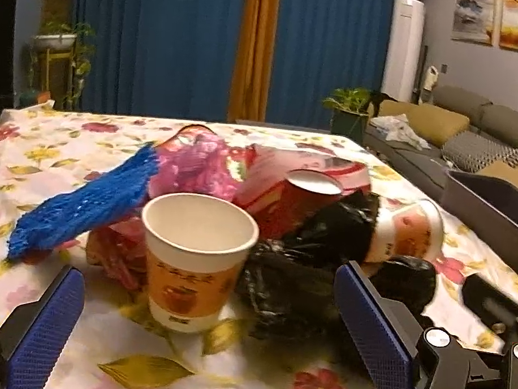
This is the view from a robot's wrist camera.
### Can you tell me if the upright paper cup at [200, 258] is right or left of the tipped paper cup at [406, 235] in this shot?
left

### With an aperture of 5 inches, is the gripper wide enough for the upright paper cup at [200, 258]? Return a boolean.
true

### Compared to the upright paper cup at [200, 258], does the crumpled black bag at [304, 269] lie to the left or the right in this wrist-camera image?
right

### Relative to the camera, is the tipped paper cup at [406, 235] closer or farther than the upright paper cup at [200, 258]?
farther

